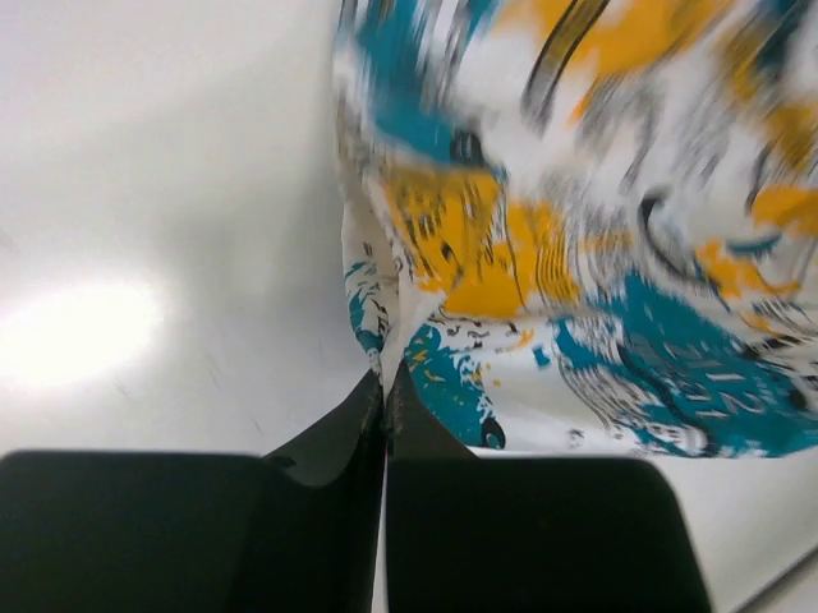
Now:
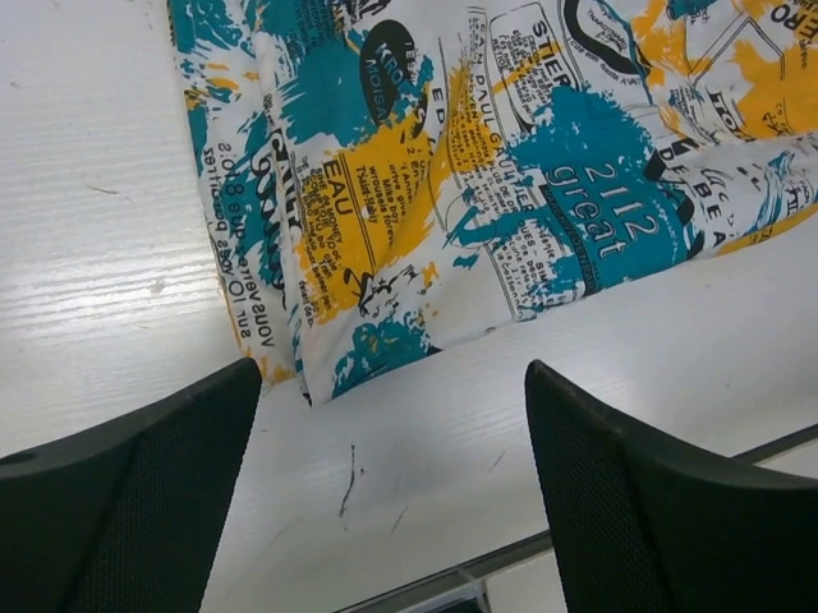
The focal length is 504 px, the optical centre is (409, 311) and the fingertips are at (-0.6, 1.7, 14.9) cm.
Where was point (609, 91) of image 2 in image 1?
[679, 295]
